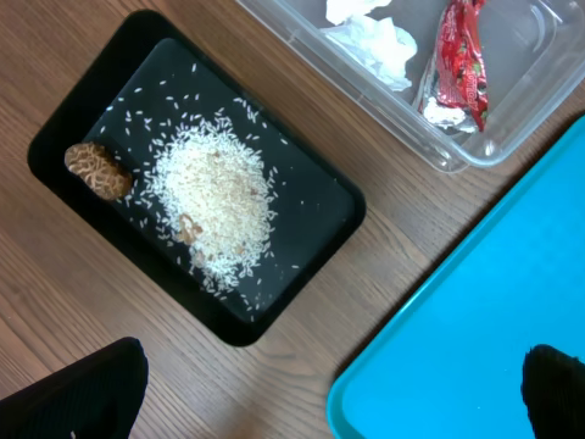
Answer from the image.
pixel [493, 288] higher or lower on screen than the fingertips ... higher
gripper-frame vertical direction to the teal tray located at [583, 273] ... down
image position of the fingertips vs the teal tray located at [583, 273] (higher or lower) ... lower
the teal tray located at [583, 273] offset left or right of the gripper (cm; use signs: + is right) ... +24
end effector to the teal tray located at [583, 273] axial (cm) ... 25
